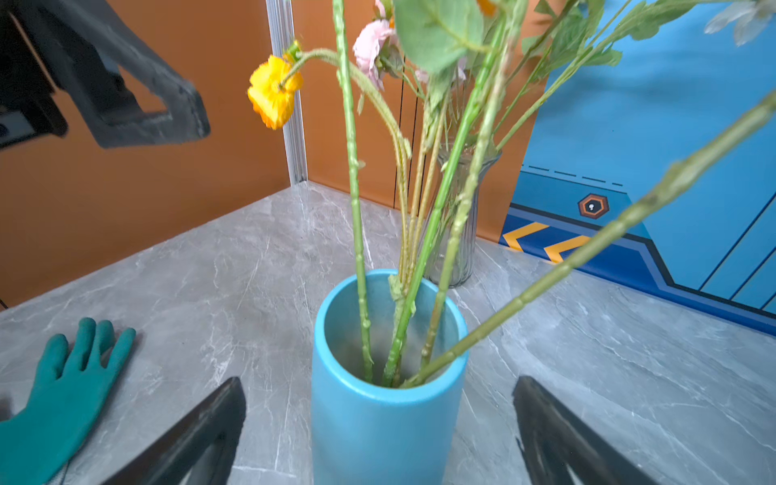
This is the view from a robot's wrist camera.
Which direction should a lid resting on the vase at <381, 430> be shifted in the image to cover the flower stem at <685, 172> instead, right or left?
Right.

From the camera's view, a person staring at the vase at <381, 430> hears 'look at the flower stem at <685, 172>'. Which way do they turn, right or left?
Right.

